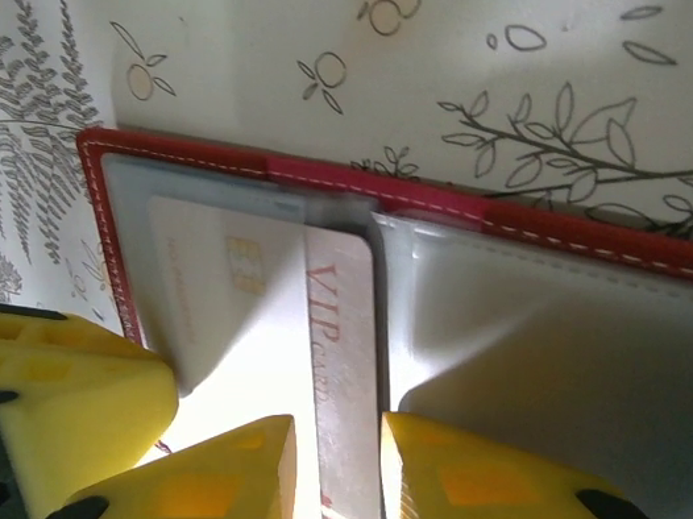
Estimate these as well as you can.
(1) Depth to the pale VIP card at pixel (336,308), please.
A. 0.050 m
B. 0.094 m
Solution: B. 0.094 m
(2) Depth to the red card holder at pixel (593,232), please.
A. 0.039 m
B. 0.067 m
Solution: B. 0.067 m
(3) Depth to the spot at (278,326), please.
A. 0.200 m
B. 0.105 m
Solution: B. 0.105 m
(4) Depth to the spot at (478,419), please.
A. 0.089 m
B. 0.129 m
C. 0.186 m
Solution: A. 0.089 m
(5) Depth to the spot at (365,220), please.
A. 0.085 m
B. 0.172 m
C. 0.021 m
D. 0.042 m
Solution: A. 0.085 m
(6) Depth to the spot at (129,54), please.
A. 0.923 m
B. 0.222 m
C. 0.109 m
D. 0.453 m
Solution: C. 0.109 m
